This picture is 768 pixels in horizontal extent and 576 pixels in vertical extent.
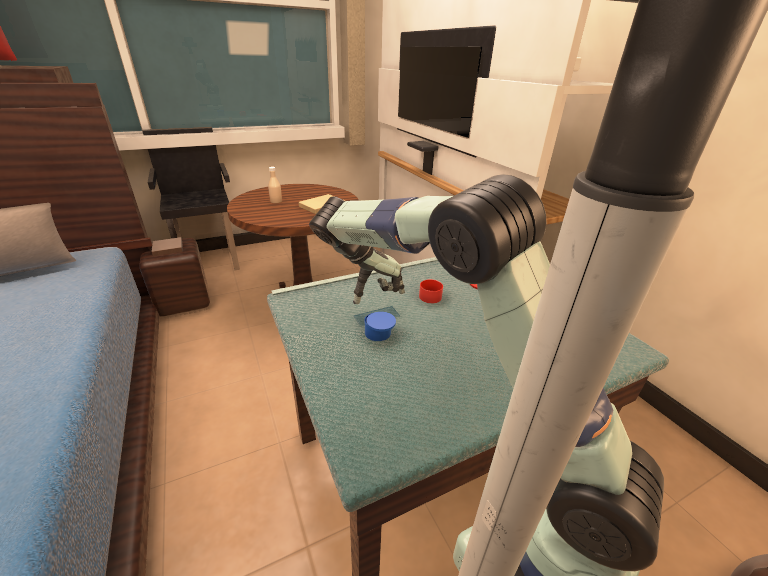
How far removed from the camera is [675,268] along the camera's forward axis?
1.666 m

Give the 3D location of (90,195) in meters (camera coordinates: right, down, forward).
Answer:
(-1.587, -0.500, 2.027)

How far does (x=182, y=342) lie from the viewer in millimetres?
2188

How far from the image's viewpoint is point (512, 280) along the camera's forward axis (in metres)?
0.393

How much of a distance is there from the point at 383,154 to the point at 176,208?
1.468 metres

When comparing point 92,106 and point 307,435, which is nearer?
point 307,435

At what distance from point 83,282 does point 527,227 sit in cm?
205.6

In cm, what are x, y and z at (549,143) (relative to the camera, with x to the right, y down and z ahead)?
(64.8, -56.6, 146.8)

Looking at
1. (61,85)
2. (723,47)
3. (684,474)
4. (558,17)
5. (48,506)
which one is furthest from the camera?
(61,85)

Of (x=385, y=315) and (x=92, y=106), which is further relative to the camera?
(x=92, y=106)

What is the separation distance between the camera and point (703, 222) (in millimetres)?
1535

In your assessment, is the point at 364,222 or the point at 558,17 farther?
the point at 558,17

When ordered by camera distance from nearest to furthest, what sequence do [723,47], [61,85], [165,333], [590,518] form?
[723,47] < [590,518] < [61,85] < [165,333]

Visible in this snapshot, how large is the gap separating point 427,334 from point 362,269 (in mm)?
390

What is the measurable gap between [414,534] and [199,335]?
162.8 cm

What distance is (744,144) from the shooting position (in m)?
1.371

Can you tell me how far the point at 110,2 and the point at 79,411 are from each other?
2.414 metres

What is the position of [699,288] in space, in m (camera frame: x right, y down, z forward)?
(1.344, 0.002, 1.597)

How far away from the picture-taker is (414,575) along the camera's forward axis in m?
1.237

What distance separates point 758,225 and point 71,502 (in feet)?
7.779

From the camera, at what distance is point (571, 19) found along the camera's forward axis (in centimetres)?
127.6

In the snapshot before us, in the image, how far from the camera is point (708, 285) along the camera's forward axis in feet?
5.133

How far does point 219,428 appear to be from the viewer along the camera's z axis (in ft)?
5.570
